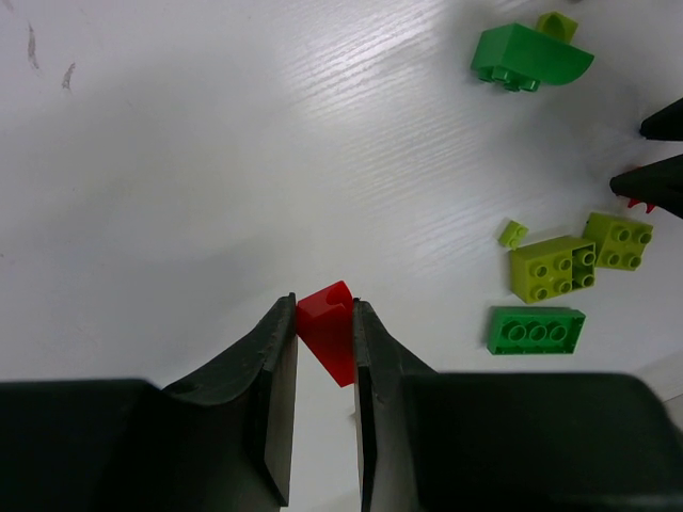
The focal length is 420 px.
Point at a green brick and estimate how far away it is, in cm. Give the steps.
Location: (622, 239)
Opposite edges: (610, 268), (621, 218)
Span in pixels = √((621 - 610)² + (268 - 218)²) = 51 px
Real span ≈ 3.2 cm
Distance = focal length × real span / span in pixels = 420 × 3.2 / 51 = 26.4 cm
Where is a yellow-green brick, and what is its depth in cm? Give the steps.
Location: (553, 267)
Opposite edges: (511, 279), (594, 256)
Span in pixels = √((594 - 511)² + (279 - 256)²) = 86 px
Real span ≈ 5.1 cm
Distance = focal length × real span / span in pixels = 420 × 5.1 / 86 = 24.9 cm
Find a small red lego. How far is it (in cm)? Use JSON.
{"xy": [326, 312], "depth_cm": 14.0}
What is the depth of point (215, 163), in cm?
22.0
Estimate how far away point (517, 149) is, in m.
0.246
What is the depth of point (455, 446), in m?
0.031
